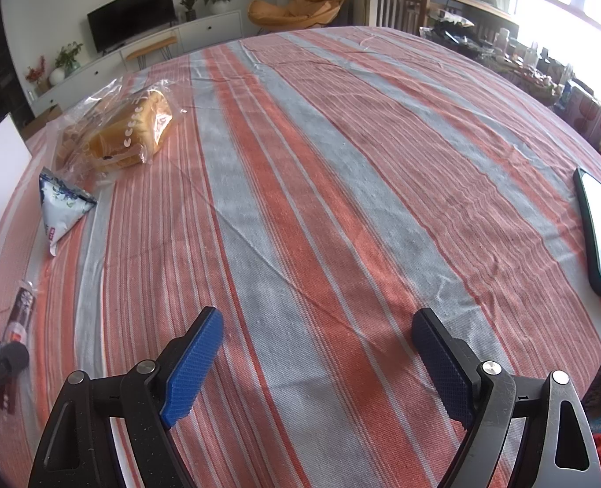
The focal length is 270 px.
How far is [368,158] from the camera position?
179 millimetres

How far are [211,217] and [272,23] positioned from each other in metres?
1.871

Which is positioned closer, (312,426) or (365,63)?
(312,426)

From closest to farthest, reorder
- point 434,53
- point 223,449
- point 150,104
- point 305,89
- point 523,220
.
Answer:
point 223,449, point 523,220, point 150,104, point 305,89, point 434,53

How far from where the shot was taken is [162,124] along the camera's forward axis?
0.194 m

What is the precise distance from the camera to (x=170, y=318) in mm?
120

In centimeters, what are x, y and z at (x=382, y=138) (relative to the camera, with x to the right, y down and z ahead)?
(6.3, -8.2, 19.3)

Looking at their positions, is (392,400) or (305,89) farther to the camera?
(305,89)

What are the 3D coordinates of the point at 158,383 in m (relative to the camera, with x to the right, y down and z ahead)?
(-0.043, 0.042, 0.065)

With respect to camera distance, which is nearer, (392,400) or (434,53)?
(392,400)

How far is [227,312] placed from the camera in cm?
12.2

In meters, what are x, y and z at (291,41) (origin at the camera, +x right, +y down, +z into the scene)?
(-0.021, -0.371, 0.397)

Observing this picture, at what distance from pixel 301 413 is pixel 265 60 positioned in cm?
41.0

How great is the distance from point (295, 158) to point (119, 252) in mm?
134

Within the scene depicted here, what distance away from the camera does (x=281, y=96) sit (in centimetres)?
24.5

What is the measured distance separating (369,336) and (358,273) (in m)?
0.032

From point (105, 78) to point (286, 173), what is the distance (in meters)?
2.826

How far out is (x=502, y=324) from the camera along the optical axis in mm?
105

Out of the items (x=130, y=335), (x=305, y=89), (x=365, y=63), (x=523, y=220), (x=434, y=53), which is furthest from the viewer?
(x=434, y=53)

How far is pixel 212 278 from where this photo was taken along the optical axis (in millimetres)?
133

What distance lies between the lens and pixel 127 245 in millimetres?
148

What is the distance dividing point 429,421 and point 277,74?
35.3 centimetres

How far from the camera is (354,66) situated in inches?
11.53
